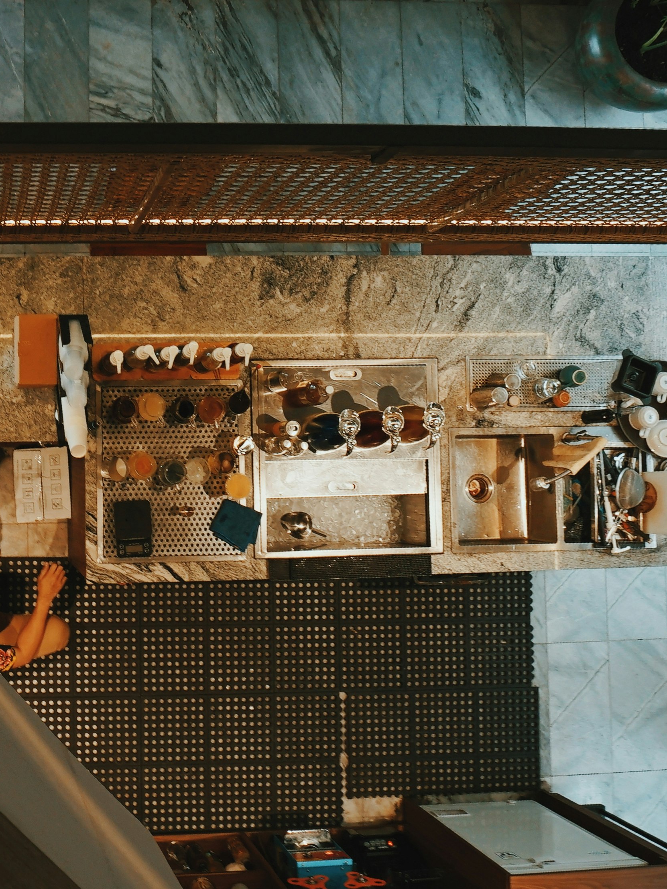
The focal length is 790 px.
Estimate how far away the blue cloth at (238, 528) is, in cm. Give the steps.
Opposite edges: (215, 514), (257, 537)
Actual size ≈ 21.0 cm
Apparent size = √((257 − 215)² + (537 − 514)²) = 48 px
Distance = focal length × actual size ÷ apparent size = 790 × 21.0 ÷ 48 = 345.6 cm
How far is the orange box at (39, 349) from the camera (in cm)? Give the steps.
Opposite edges: (36, 314), (36, 386)
Actual size ≈ 31.8 cm
Apparent size = 386 − 314 = 72 px
Distance = focal length × actual size ÷ apparent size = 790 × 31.8 ÷ 72 = 348.9 cm
